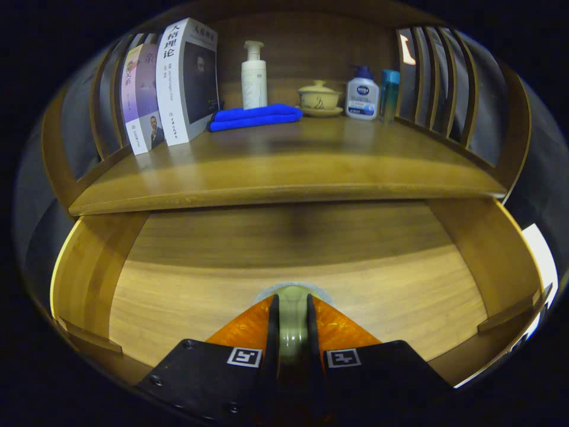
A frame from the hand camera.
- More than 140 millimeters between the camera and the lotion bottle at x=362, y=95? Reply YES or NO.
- YES.
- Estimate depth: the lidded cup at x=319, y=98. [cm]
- The depth is 25.6 centimeters.
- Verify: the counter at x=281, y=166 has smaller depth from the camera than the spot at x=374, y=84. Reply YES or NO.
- YES.
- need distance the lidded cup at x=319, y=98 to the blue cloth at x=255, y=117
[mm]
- Close to 111 millimeters.
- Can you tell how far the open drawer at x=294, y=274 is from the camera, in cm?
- Estimated at 18.7 centimeters.
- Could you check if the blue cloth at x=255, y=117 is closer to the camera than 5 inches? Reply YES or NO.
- NO.
